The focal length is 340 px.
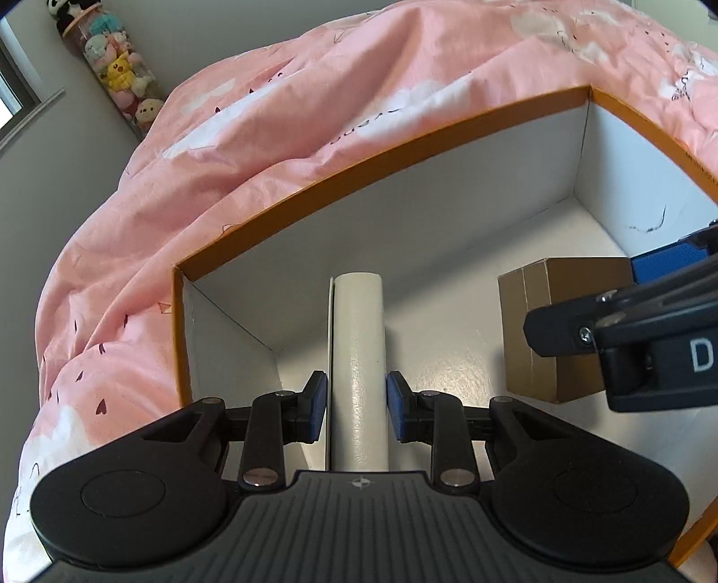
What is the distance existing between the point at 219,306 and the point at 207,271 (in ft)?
0.10

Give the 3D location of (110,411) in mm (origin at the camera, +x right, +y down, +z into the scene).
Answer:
(-167, 75, 169)

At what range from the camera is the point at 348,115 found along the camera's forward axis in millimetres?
317

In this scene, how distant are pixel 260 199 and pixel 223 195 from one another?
0.154ft

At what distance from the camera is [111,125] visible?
1.21 m

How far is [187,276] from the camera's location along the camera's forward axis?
0.16 meters

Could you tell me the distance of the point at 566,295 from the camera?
0.377 feet

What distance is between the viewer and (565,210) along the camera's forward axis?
0.23 metres

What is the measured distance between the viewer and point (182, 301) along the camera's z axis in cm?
15.2

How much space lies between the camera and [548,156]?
188mm

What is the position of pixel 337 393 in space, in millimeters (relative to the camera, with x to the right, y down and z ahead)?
(-10, 41, 143)

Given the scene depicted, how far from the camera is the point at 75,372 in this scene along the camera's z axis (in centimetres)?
20.0

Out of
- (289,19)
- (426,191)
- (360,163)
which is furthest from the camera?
(289,19)

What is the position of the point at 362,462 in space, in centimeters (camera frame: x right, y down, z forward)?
(0.1, 6.6, 12.5)

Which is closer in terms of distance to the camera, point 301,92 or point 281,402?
point 281,402

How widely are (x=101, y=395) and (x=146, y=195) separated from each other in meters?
0.21

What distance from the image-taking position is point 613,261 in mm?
120

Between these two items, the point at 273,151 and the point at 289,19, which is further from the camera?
the point at 289,19

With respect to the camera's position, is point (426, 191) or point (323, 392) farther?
point (426, 191)

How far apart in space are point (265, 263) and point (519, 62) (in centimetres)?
31.7

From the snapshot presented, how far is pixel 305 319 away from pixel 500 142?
16.9 centimetres

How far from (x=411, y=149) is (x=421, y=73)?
0.22 m

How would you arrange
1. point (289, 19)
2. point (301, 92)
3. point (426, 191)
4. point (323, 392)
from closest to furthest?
1. point (323, 392)
2. point (426, 191)
3. point (301, 92)
4. point (289, 19)
